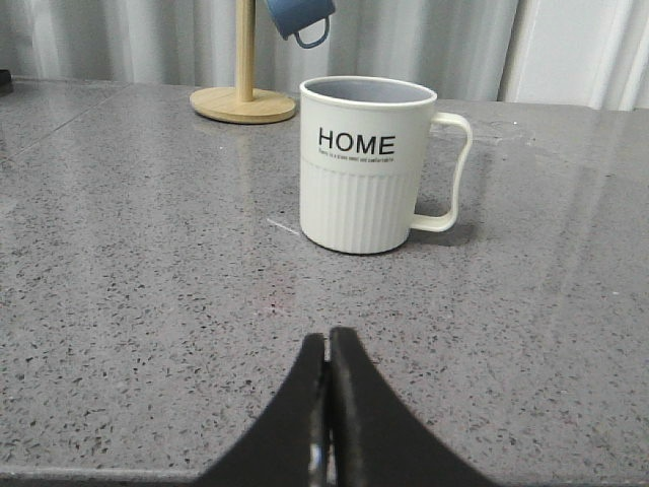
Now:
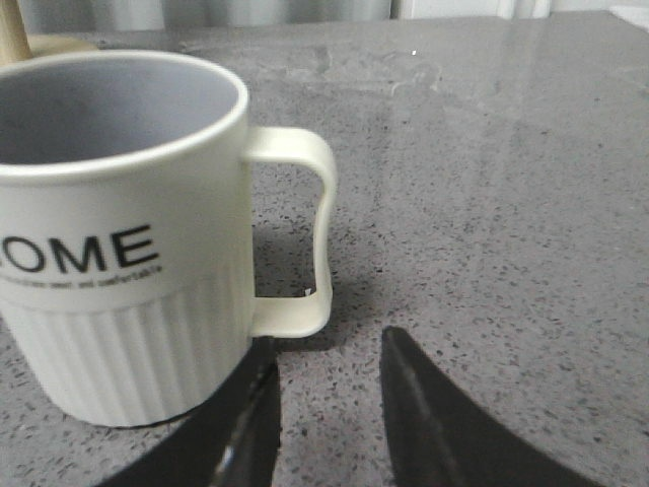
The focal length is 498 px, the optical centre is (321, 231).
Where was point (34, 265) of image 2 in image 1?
[347, 147]
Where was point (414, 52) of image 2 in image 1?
[515, 122]
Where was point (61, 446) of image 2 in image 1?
[317, 254]
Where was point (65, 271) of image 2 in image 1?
[358, 151]
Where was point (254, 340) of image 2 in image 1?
[410, 229]
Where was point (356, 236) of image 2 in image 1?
[467, 207]
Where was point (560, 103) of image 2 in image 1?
[626, 162]
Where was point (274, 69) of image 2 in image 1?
hidden
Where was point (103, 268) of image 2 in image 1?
[373, 152]
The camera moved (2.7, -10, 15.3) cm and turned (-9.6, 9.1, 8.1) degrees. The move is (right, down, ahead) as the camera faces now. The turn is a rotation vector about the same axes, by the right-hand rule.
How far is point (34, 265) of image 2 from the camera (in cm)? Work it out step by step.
In image 1: (347, 147)
Lens distortion: small
Corrected for the turn = (347, 147) rotated by (9.6, -9.1, -8.1) degrees = (248, 60)
Parallax in x = 248 - 34 = 214 px
Pixels from centre = 248 - 321 = -73 px
Depth = (focal length * move right - pixels from centre * move ahead) / parallax = (498 * 2.7 - (-73) * 15.3) / 214 = (1344.6 - (-1116.9)) / 214 = 2461.5 / 214 = 11.5 cm
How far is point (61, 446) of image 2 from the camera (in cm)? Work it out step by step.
In image 1: (317, 254)
Lens distortion: small
Corrected for the turn = (317, 254) rotated by (9.6, -9.1, -8.1) degrees = (234, 176)
Parallax in y = 176 - 446 = -270 px
Pixels from centre = 176 - 231 = -55 px
Depth = (focal length * move down - pixels from centre * move ahead) / parallax = (498 * (-10) - (-55) * 15.3) / (-270) = (-4980 - (-841.5)) / (-270) = -4138.5 / (-270) = 15.3 cm
